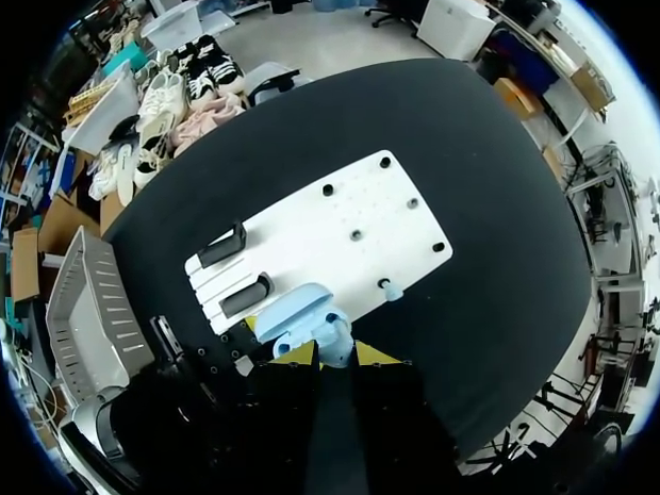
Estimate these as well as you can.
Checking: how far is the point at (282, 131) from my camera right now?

That's 27.8 centimeters.

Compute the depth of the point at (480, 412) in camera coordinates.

It's roughly 22.3 centimeters from the lens.

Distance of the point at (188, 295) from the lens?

The camera is 24.4 centimeters from the point at (188, 295).

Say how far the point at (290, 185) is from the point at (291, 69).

approx 146.2 centimeters

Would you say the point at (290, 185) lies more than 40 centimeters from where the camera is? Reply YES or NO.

NO.

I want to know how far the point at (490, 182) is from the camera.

27.3 centimeters from the camera.

